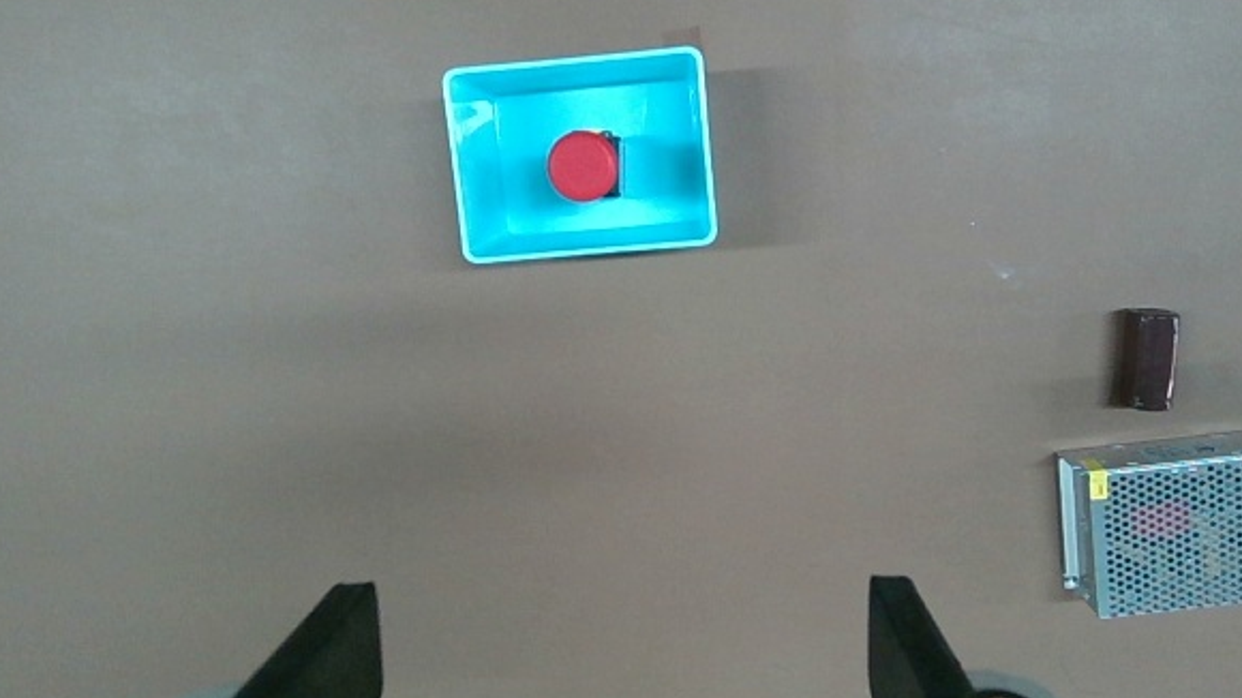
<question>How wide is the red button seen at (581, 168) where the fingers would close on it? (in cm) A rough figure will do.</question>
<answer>4 cm</answer>
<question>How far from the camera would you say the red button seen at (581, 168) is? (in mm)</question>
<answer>About 450 mm.</answer>
